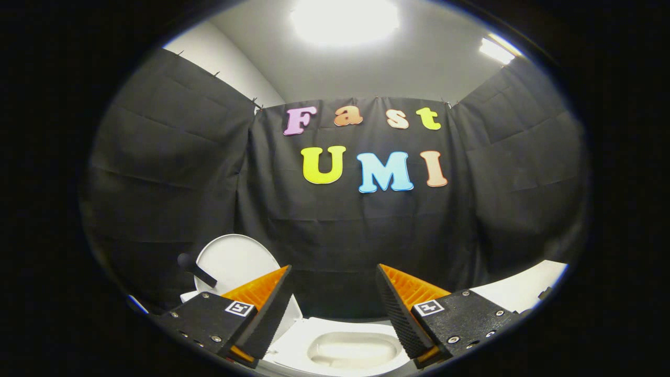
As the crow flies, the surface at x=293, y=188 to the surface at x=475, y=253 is 52.1 inches.
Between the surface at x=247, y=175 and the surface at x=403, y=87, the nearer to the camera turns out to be the surface at x=247, y=175.
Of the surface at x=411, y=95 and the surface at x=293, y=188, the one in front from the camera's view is the surface at x=293, y=188.
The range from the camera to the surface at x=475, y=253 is 32.1 inches.
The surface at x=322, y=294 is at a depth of 35.6 inches.
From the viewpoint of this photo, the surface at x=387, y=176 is 42.1 inches away.
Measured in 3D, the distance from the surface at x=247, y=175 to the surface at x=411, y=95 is 101.9 inches.
